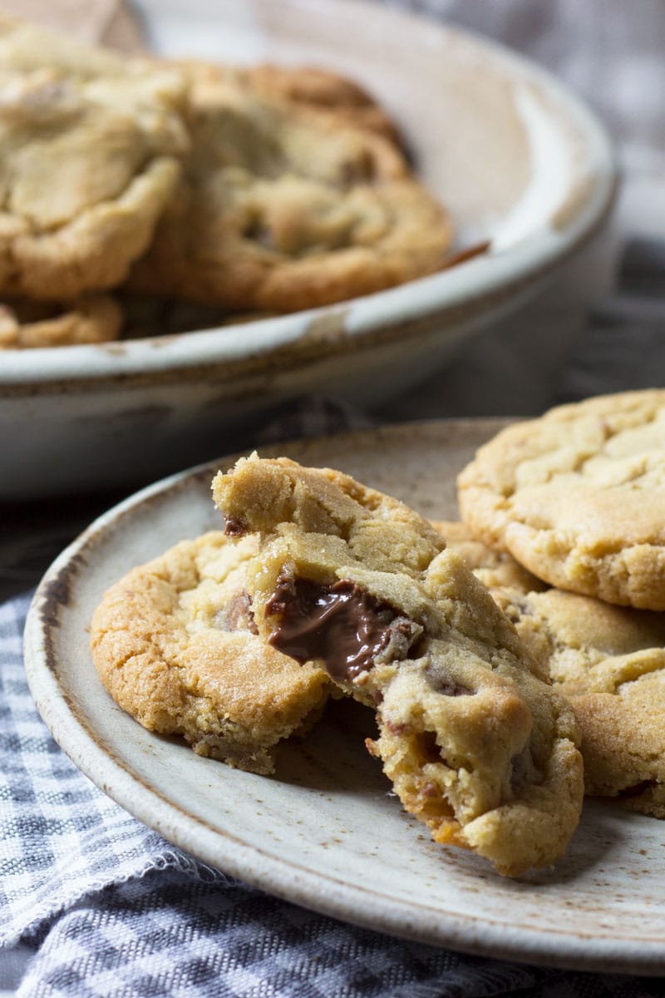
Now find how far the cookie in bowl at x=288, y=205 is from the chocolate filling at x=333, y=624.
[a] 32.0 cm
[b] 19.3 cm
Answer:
[b]
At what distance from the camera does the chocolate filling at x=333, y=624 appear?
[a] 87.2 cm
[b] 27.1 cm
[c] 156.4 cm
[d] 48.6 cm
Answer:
[b]
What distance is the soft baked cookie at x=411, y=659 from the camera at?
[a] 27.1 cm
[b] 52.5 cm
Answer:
[a]
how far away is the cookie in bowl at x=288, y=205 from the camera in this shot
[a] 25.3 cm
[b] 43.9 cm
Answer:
[b]
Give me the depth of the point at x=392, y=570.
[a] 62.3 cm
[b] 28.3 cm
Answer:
[b]
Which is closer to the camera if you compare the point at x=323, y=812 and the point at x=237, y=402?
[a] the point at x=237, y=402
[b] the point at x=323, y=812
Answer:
[b]
